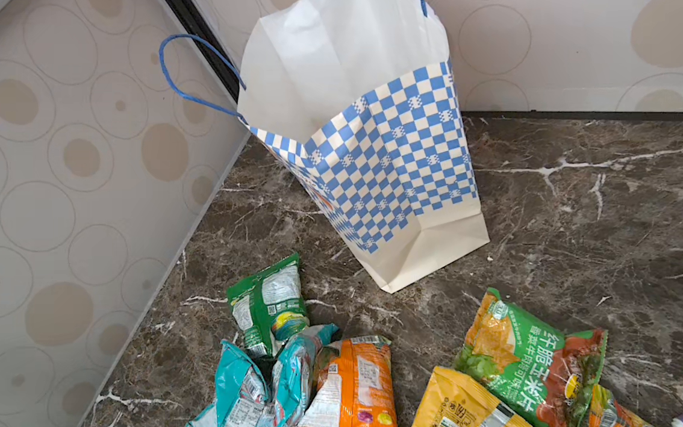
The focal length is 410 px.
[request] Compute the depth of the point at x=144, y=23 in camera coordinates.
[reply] It's 773 mm away.
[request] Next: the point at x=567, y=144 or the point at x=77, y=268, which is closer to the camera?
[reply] Going with the point at x=567, y=144.
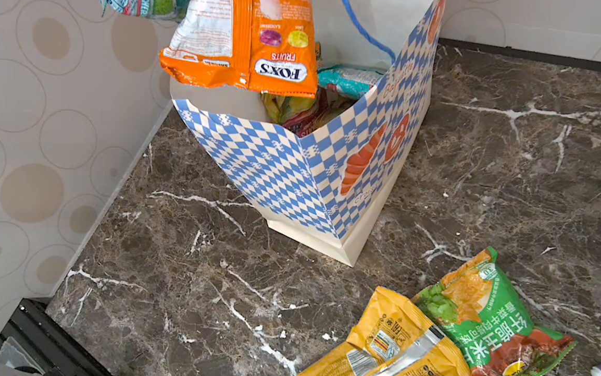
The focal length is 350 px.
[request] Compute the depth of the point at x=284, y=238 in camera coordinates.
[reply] It's 548 mm away.
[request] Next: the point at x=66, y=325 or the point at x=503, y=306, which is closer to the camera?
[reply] Going with the point at x=503, y=306.
